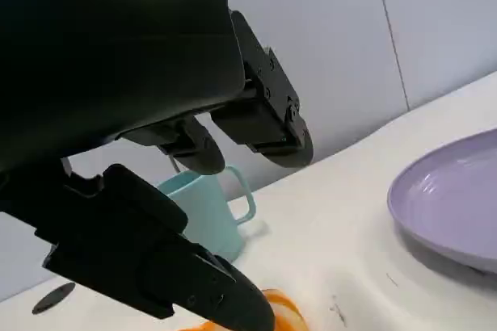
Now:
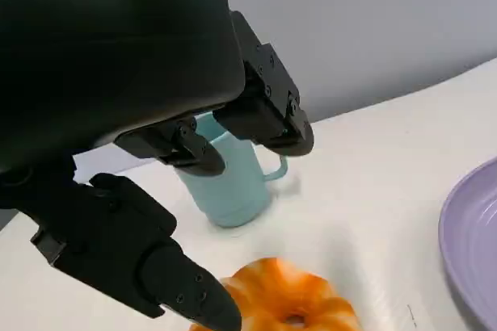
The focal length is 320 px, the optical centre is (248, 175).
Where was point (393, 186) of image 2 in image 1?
[345, 206]
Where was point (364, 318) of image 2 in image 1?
[355, 294]
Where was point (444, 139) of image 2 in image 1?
[372, 170]
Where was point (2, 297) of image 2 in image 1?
out of view
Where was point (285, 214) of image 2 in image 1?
[261, 249]
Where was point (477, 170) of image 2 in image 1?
[401, 171]
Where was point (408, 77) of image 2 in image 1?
[332, 140]
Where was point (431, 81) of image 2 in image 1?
[350, 141]
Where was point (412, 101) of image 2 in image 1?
[340, 155]
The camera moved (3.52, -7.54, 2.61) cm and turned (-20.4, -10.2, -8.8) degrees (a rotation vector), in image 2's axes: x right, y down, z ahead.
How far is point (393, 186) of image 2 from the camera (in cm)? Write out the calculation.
In image 1: (345, 206)
Lens distortion: small
Without the rotation = (345, 206) rotated by (20.4, 10.2, 8.8) degrees = (417, 109)
Disparity in y = 109 − 186 = -77 px
Pixels from centre = 109 − 175 = -66 px
Depth = (focal length × move down − pixels from centre × move ahead) ÷ disparity = (320 × (-7.54) − (-66) × 2.61) ÷ (-77) = (-2412.8 − (-172.26)) ÷ (-77) = -2240.54 ÷ (-77) = 29.1 cm
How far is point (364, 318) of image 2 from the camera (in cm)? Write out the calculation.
In image 1: (355, 294)
Lens distortion: small
Without the rotation = (355, 294) rotated by (20.4, 10.2, 8.8) degrees = (401, 198)
Disparity in y = 198 − 318 = -120 px
Pixels from centre = 198 − 175 = 23 px
Depth = (focal length × move down − pixels from centre × move ahead) ÷ disparity = (320 × (-7.54) − 23 × 2.61) ÷ (-120) = (-2412.8 − 60.03) ÷ (-120) = -2472.83 ÷ (-120) = 20.6 cm
